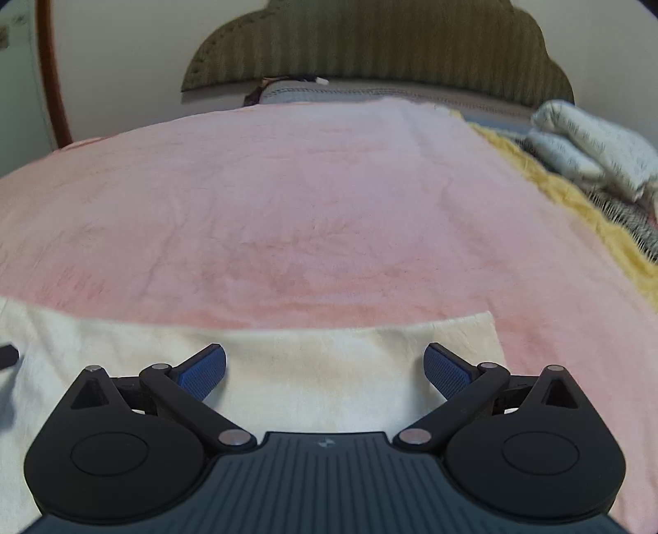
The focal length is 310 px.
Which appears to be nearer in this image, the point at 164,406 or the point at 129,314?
the point at 164,406

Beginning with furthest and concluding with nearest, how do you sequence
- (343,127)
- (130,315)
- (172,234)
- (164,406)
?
(343,127), (172,234), (130,315), (164,406)

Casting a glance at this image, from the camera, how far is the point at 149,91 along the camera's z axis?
1.077 meters

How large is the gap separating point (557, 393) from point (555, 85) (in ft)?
6.508

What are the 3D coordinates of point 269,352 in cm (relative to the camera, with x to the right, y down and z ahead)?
(-3.2, 4.2, 16.4)

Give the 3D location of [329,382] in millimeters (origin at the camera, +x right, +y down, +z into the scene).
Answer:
(1, 55, 154)

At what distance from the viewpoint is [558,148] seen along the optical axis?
51.3cm

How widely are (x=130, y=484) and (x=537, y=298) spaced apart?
0.267 meters

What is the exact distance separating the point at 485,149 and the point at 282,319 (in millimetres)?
449

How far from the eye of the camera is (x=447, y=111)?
60.2cm

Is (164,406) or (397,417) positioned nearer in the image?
(164,406)

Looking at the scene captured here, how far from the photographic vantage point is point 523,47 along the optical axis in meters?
1.003

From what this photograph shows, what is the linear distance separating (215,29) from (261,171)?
3.864 ft

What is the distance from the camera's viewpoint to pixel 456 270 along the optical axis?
22.8 cm

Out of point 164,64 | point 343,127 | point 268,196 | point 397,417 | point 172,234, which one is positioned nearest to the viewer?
point 397,417

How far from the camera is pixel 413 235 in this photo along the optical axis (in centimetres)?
26.0

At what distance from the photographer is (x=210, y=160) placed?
1.232 feet

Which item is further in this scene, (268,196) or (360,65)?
(360,65)

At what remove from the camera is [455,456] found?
48 millimetres

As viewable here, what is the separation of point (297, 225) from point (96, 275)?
19.2 centimetres

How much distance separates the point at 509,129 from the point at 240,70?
1.079m

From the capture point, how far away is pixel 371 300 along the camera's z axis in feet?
0.677

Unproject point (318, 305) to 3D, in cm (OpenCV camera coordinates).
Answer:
(-0.6, 1.9, 20.3)
